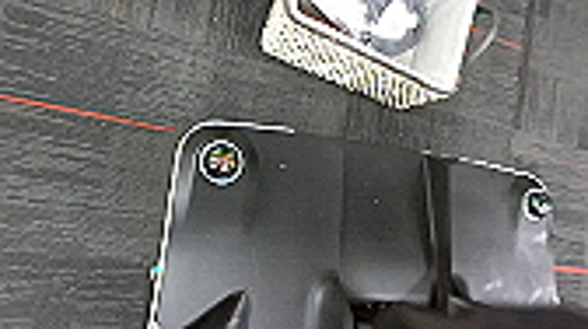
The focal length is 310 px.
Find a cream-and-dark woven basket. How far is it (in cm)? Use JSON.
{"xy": [404, 82], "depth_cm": 63.4}
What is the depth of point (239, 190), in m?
0.400
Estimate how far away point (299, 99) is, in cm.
71.9
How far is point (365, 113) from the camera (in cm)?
77.1
